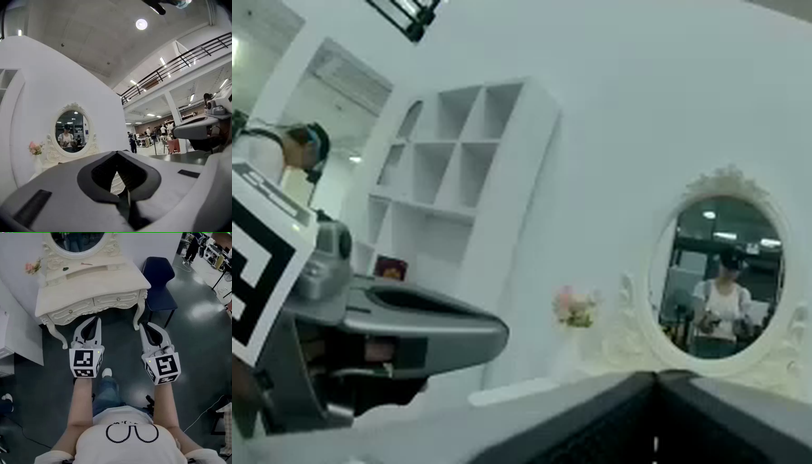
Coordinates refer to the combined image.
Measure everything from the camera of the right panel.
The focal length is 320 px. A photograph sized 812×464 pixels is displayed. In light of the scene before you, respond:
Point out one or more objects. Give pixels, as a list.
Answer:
- mirror (722, 274)

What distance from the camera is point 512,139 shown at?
4.152 feet

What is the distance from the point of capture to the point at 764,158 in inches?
32.17

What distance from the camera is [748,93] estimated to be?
0.899 m

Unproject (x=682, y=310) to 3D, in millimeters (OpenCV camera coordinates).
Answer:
(491, 261, 907)

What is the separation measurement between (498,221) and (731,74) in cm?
109.5

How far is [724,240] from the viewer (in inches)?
34.33

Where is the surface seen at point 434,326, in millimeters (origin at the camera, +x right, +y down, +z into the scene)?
(-53, 55, 196)

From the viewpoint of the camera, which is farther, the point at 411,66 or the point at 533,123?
the point at 411,66

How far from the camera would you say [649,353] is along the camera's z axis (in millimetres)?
913

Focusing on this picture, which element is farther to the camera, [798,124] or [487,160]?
[487,160]

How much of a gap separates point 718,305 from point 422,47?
2850 millimetres

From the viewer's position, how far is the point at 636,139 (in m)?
1.136

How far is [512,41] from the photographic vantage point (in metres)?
1.824

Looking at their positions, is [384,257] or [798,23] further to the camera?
[384,257]

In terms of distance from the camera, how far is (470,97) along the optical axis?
1.556 metres

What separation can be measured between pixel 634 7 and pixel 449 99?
3.534 ft

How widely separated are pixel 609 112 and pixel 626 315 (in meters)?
0.829
